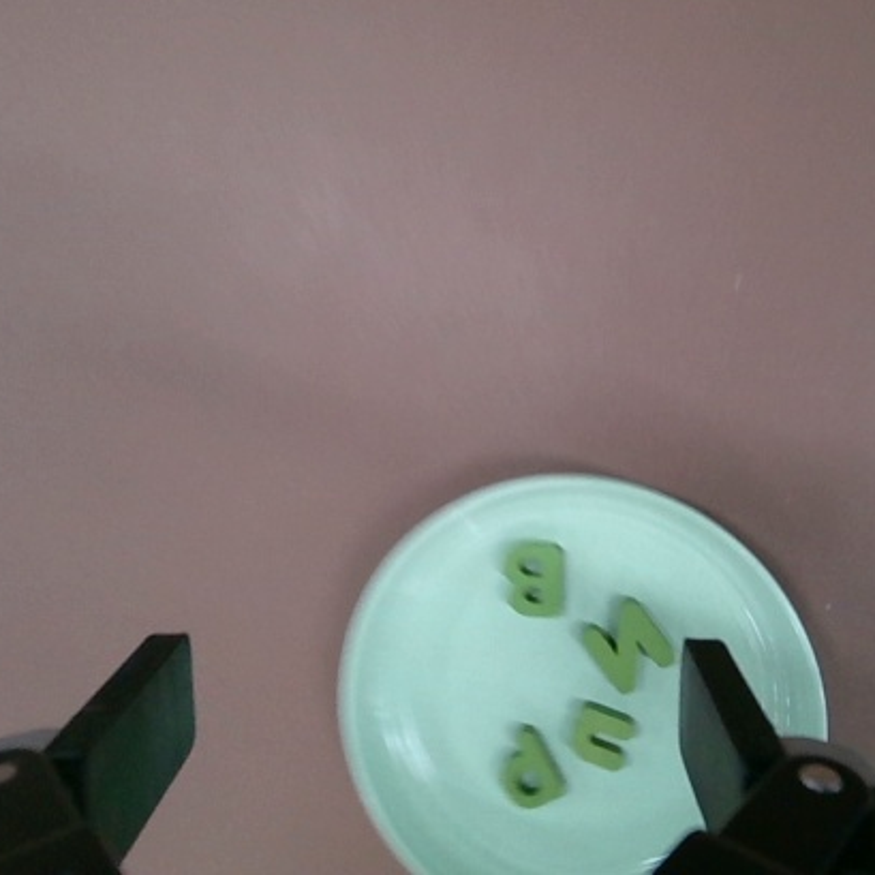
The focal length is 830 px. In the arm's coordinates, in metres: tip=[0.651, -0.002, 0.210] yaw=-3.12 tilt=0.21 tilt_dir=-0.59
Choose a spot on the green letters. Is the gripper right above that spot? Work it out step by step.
Green letters: pixel (538, 578)
Spot straight below the gripper: (546, 525)
Offset right in the picture: about -0.003 m
Offset up in the picture: about -0.023 m
Picture right, in the arm's axes = (cos(yaw), sin(yaw)) = (cos(-3.12), sin(-3.12)) = (-1.000, -0.022)
Picture up, in the arm's axes = (-sin(yaw), cos(yaw)) = (0.022, -1.000)
Move = offset right * picture right + offset up * picture up = -0.003 * (-1.000, -0.022) + (-0.023) * (0.022, -1.000) = (0.002, 0.023) m
Goal = tip + move = (0.651, -0.002) + (0.002, 0.023) = (0.653, 0.021) m
Distance to move = sqrt(0.002^2 + 0.023^2) = 0.023 m
Lined up (within 0.02 m)? 0.023 >= 0.02, so no
